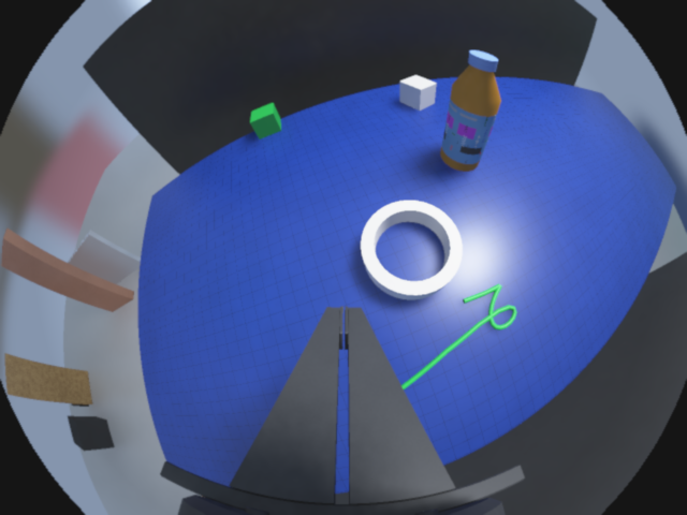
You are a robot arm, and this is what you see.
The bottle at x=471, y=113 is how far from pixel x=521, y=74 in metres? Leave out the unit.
0.848
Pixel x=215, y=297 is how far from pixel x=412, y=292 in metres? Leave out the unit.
0.233
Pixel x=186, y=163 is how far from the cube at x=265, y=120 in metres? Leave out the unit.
0.376
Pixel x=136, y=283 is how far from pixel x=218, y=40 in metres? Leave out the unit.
1.738
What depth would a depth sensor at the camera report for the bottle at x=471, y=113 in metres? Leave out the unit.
0.177
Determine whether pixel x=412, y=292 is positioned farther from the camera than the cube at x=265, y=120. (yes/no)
No
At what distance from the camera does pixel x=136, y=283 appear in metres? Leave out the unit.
1.205
